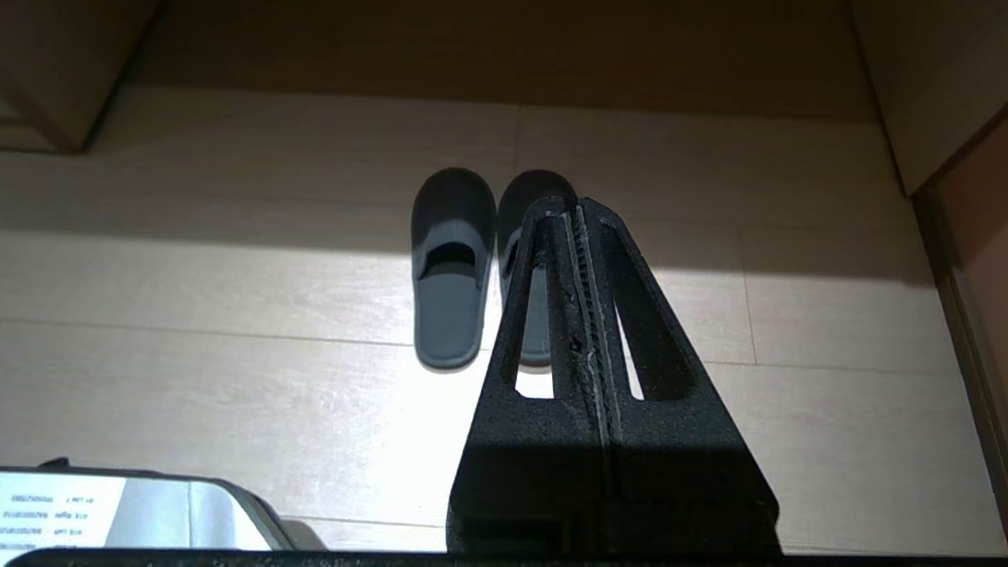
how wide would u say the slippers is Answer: 9.8 centimeters
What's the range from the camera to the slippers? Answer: 75.7 centimeters
